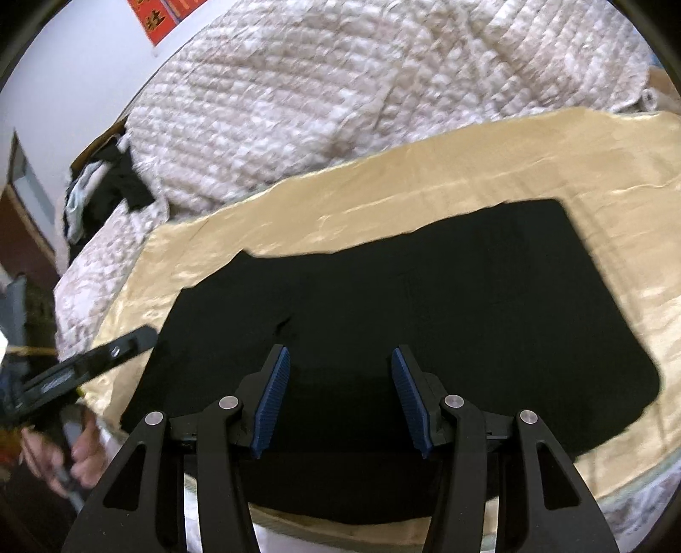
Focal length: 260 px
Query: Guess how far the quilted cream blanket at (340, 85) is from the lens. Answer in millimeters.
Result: The quilted cream blanket at (340, 85) sits about 360 mm away.
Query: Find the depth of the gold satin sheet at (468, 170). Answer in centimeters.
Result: Looks like 24.9 cm.
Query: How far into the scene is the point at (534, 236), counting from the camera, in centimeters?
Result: I'd say 13.4 cm.
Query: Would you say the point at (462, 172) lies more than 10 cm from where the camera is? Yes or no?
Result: yes
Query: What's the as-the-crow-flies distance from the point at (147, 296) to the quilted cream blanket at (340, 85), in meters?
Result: Around 0.518 m.
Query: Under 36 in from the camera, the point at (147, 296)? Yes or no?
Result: yes
